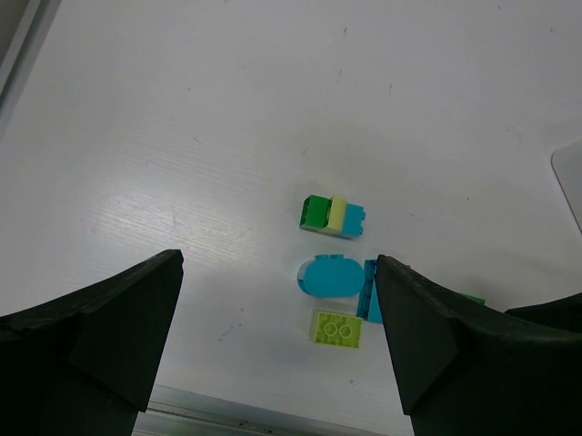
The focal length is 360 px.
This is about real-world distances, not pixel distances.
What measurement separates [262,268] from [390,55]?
297mm

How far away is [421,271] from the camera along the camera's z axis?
40.2 cm

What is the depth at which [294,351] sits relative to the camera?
36.6 cm

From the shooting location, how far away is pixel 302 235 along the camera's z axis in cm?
38.2

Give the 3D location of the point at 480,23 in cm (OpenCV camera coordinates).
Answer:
(24.7, -25.9, 46.1)

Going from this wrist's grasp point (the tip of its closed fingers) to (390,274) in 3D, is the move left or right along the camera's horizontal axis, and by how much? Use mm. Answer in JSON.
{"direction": "right", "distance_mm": 41}

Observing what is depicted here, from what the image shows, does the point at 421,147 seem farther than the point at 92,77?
Yes

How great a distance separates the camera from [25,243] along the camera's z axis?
1.093ft

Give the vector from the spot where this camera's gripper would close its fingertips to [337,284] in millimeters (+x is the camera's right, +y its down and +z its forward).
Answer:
(52, 46, 202)

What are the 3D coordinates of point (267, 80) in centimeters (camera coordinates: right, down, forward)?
(-2.6, -15.7, 39.7)

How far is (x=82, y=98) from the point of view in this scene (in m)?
0.36

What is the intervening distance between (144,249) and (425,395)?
315mm

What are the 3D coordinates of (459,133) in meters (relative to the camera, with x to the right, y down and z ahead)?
(0.206, -0.108, 0.434)

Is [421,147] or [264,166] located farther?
[421,147]

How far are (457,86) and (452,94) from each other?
0.044 feet

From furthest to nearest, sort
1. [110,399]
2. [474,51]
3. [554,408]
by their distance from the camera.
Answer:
[474,51]
[110,399]
[554,408]

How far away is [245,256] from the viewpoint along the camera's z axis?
369mm

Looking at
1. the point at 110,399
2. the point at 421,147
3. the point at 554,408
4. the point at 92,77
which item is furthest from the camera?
the point at 421,147

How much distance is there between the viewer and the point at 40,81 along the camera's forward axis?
0.35 metres

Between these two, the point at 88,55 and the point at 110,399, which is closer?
the point at 110,399

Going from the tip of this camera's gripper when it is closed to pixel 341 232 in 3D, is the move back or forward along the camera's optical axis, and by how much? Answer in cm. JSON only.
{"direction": "forward", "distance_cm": 20.9}

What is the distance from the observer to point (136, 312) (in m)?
0.11

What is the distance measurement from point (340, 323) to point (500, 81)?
14.61 inches

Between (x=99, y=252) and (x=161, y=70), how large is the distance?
0.20 meters

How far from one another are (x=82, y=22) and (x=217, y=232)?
0.859 ft

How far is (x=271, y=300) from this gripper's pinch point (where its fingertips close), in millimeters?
229

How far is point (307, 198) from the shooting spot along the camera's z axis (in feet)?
1.21
